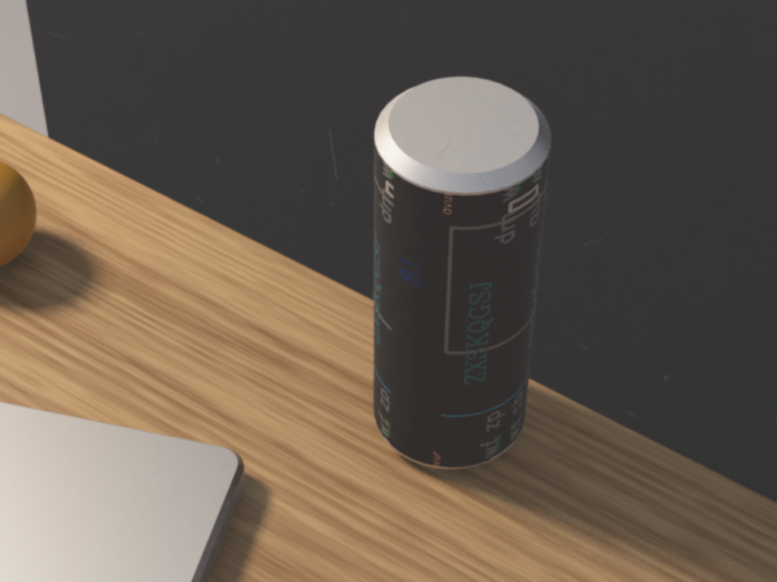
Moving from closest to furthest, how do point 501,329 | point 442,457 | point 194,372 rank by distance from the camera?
point 501,329, point 442,457, point 194,372

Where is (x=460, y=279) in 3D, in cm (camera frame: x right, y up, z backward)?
(2.2, 0.4, -54.3)

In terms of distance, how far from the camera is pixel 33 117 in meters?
2.00

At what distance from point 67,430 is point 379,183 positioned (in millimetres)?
149

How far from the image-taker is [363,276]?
1238mm

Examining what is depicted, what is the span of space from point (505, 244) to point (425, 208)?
0.03 m

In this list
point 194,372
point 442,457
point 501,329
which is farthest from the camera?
point 194,372

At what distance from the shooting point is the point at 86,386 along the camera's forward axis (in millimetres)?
638

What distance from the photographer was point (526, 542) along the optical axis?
0.59 meters

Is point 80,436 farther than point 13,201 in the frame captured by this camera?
No

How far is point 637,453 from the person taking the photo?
2.028ft

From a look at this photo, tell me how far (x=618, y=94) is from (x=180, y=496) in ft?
1.60

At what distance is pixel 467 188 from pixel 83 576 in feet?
0.57

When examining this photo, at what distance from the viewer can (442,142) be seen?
528 mm

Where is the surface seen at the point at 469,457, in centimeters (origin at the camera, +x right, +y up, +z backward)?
(2.7, -5.6, -60.4)

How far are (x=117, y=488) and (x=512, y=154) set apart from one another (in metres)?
0.18

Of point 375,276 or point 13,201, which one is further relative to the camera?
point 13,201

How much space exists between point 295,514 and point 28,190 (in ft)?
0.55

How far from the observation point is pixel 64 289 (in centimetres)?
67.2

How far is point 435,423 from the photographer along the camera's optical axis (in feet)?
1.94

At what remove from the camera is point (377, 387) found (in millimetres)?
605

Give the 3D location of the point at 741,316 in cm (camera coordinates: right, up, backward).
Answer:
(20.6, -1.5, -104.4)

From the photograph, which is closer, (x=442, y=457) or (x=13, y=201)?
(x=442, y=457)
